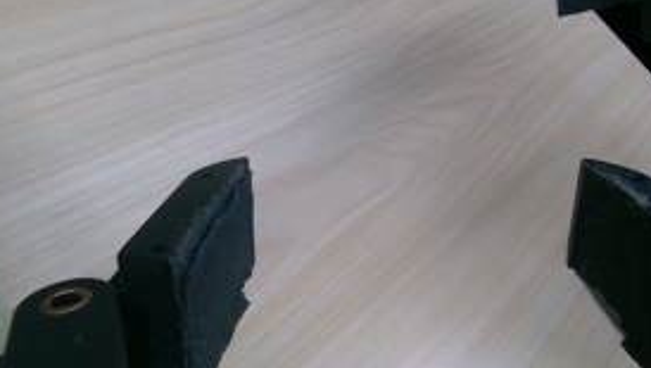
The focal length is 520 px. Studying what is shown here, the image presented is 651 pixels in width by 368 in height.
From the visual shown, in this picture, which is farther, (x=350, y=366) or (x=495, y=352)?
(x=495, y=352)

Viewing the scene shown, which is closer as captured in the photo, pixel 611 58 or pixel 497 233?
pixel 497 233

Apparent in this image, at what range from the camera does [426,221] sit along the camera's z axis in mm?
290

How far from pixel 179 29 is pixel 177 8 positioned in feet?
0.05

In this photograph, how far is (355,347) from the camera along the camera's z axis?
9.57 inches

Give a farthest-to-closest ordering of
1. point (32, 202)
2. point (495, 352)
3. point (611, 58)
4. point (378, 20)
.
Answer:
point (611, 58) → point (378, 20) → point (495, 352) → point (32, 202)

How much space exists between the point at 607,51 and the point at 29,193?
46.3 centimetres

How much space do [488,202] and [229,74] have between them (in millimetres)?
172

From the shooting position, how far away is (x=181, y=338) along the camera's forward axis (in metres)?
0.07

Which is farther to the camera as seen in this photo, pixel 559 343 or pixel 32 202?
pixel 559 343

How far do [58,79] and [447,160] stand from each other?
215mm

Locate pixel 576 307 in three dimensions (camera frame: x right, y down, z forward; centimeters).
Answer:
(15.2, 7.5, 30.3)

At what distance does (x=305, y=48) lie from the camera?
0.31m

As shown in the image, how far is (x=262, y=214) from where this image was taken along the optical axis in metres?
0.26

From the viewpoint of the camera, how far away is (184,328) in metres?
0.07

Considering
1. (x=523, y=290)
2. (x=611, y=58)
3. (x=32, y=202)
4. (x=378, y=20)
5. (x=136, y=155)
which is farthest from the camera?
(x=611, y=58)

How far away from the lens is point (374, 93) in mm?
319

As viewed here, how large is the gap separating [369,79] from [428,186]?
0.08 meters

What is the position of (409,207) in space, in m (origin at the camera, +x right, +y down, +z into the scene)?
(0.048, 0.013, 0.290)

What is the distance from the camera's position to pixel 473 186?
0.32 m

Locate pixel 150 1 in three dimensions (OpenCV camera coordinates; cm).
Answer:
(-9.6, -10.1, 28.8)

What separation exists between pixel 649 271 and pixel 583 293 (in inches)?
10.88

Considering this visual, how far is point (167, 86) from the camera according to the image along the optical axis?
0.879 ft
